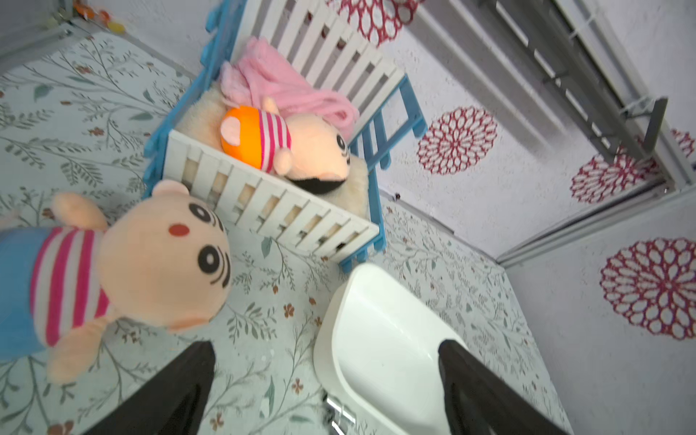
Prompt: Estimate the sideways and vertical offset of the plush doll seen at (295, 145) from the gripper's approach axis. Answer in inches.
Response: left by 1.7in and up by 0.9in

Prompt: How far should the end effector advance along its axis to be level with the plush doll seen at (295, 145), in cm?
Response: approx. 23.9cm

